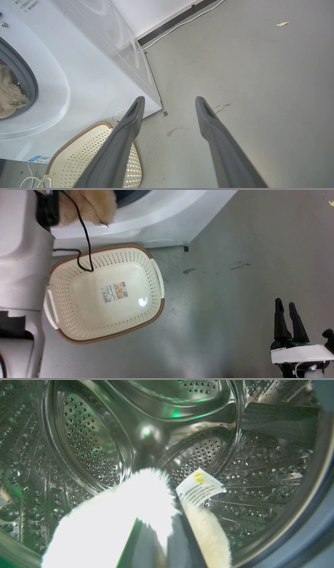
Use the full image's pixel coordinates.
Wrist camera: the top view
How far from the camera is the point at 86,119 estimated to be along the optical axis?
1.330 ft

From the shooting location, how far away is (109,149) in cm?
6.4

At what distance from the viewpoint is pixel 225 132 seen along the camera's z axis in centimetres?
7.4

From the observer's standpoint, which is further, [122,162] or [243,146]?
[243,146]

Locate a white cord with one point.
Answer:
(182, 24)

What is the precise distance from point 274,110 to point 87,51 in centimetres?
51.8

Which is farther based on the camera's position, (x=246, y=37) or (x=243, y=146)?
(x=246, y=37)

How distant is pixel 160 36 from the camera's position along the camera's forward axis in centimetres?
81.5

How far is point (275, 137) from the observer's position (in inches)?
13.44

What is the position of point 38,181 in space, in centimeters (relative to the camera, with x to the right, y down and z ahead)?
(-65.5, 46.1, 61.3)

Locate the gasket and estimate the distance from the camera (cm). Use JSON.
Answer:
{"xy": [29, 78], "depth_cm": 27.5}

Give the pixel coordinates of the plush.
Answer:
(9, 96)

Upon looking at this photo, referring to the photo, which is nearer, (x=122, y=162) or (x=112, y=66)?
(x=122, y=162)

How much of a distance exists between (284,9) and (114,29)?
0.726 metres

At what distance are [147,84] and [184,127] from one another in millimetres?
207

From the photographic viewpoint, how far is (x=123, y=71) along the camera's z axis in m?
0.317

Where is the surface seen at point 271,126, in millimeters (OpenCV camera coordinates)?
(306, 99, 359)

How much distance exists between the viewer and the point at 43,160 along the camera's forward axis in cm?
53.2

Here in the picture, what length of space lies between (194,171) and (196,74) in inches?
14.59

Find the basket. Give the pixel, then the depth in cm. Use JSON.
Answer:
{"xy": [75, 156], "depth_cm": 47.3}

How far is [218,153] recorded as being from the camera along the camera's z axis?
6.7cm
